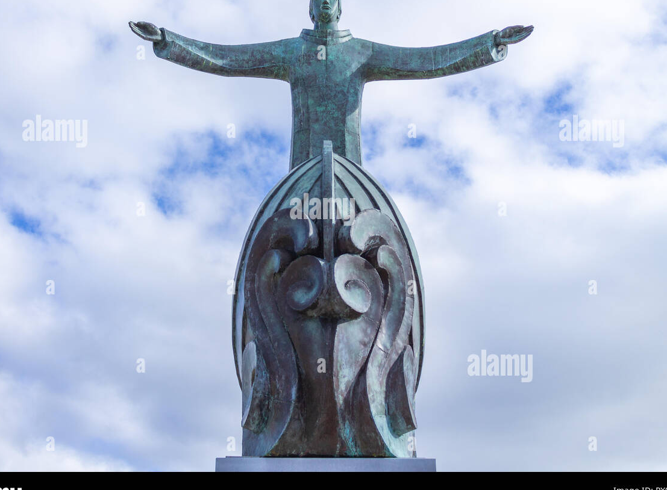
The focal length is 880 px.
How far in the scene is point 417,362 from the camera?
798 cm

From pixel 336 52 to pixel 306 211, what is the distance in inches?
93.2

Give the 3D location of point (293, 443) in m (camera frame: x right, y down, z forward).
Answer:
(-0.32, 1.60, 7.06)

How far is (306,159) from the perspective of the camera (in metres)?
8.97

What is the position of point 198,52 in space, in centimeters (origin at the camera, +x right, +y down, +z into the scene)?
(-139, -198, 901)

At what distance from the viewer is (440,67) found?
9.09m

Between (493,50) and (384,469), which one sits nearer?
(384,469)

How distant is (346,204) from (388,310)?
3.23 feet

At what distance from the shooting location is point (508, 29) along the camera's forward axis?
352 inches

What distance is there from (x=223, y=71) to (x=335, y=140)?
4.51 feet

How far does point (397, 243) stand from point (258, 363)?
5.31 feet

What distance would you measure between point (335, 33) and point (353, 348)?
364 cm

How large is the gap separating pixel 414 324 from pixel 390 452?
1.25 metres

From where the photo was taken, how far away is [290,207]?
7.57 metres

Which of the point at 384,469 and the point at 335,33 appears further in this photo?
the point at 335,33

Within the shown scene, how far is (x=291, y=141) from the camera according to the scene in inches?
365

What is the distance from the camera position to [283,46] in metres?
9.17

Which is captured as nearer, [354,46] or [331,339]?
[331,339]

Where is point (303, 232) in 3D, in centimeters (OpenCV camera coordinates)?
(-25, -10, 734)

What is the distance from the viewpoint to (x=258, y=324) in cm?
737

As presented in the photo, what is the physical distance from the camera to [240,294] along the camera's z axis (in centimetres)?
797
